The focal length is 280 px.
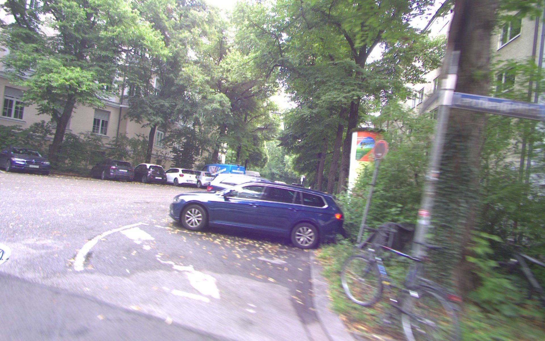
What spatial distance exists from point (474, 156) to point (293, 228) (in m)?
4.31

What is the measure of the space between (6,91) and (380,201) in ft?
95.0

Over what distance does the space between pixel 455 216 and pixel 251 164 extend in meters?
52.7

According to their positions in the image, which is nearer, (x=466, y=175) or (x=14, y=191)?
(x=466, y=175)

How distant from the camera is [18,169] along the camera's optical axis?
14.6 m

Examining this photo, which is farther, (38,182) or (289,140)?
(289,140)

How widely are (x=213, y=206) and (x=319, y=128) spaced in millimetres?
15471

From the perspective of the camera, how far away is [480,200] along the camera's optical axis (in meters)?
3.76

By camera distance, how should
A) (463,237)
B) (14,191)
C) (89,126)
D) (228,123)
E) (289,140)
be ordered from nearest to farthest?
(463,237) → (14,191) → (89,126) → (228,123) → (289,140)

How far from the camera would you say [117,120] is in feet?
91.0

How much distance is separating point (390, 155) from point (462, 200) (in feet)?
9.85

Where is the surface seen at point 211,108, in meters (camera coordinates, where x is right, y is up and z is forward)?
(-4.85, 5.19, 21.69)

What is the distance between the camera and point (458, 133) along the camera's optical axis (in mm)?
3731

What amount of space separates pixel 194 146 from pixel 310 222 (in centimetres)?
2127

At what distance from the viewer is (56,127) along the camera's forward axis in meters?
19.8

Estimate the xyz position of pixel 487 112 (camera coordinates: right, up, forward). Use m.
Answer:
(2.42, 0.72, 3.17)

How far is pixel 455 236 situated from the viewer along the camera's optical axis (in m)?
3.64

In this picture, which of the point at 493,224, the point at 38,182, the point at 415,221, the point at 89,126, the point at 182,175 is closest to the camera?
the point at 415,221

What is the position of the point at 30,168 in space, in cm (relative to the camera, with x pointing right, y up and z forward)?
(-1302, 51, 1500)

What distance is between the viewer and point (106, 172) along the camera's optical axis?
18.0 meters

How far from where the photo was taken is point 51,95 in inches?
690

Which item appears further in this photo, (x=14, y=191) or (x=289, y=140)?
(x=289, y=140)

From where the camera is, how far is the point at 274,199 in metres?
7.07
